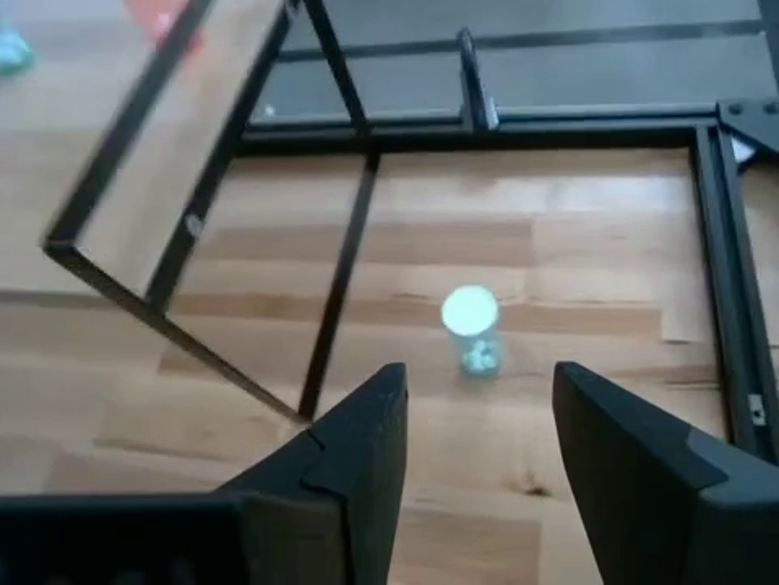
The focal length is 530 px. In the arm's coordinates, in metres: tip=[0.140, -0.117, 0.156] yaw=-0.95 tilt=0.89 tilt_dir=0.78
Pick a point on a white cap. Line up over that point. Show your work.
White cap: at (469, 306)
Spot straight below the gripper: (531, 503)
Gap right in the image ≈ -0.019 m
Gap up in the image ≈ 0.081 m
Image right, in the arm's axes = (cos(yaw), sin(yaw)) = (cos(-0.95), sin(-0.95)) = (0.582, -0.813)
Image up, in the arm's axes = (-sin(yaw), cos(yaw)) = (0.813, 0.582)
Move = gap right × image right + gap up × image up = -0.019 × (0.582, -0.813) + 0.081 × (0.813, 0.582) = (0.055, 0.063) m
Goal = tip + move = (0.140, -0.117) + (0.055, 0.063) = (0.195, -0.054) m
Distance to move = √(0.055² + 0.063²) = 0.084 m
Lined up before moving (within 0.02 m)? 0.084 ≥ 0.02, so no
